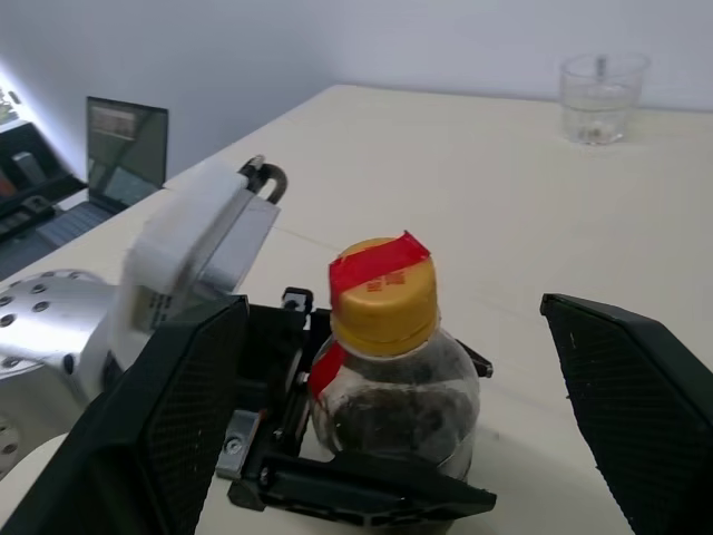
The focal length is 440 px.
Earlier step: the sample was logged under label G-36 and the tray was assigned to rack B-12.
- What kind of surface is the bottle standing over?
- It is over a plain, cream-coloured tabletop.
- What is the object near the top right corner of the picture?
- It is a clear drinking glass.
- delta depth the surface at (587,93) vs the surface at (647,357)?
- 41.7 cm
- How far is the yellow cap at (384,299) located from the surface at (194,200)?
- 5.6 cm
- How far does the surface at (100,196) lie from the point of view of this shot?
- 87.6 cm
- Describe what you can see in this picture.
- A robot gripper is around a clear plastic bottle with a yellow cap and red tape on it, standing on a pale table. Dark ridged gripper fingers show at the left and right edges of the view. A clear glass stands toward the back of the table, and an open laptop is off to the left.
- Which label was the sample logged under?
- The sample was logged under label G-36.
